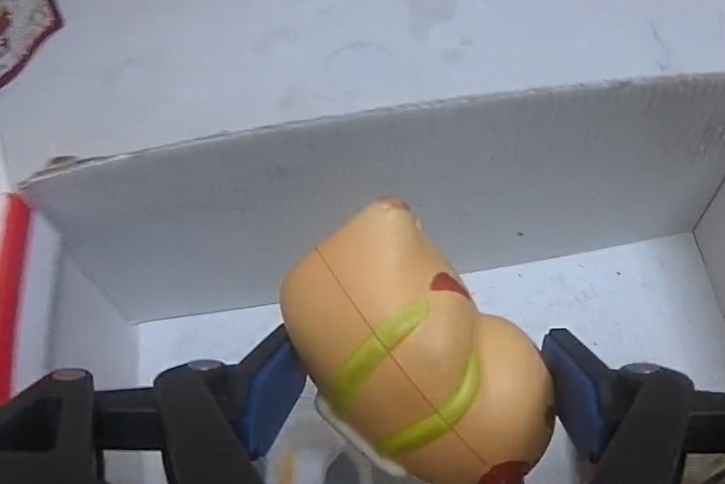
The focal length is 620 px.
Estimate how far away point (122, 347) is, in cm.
23.9
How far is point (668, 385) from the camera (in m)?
0.095
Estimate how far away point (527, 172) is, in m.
0.224
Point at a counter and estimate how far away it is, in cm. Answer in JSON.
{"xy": [523, 7], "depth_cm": 38.2}
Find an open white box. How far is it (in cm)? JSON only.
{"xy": [523, 158], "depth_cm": 21.8}
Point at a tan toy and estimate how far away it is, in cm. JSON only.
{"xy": [415, 360], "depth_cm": 11.9}
